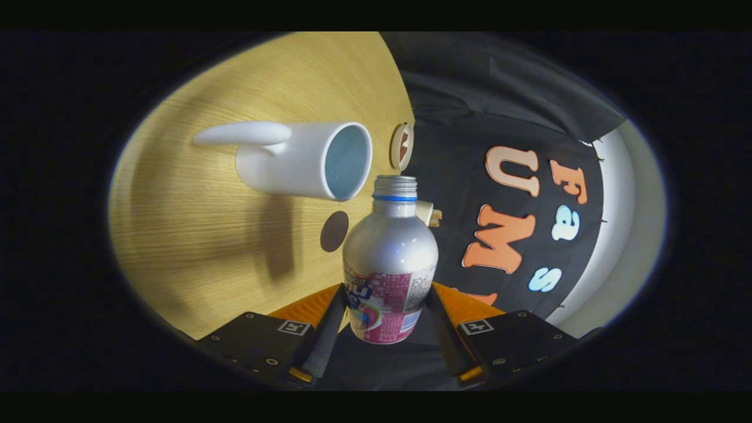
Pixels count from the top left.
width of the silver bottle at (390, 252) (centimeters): 6.2
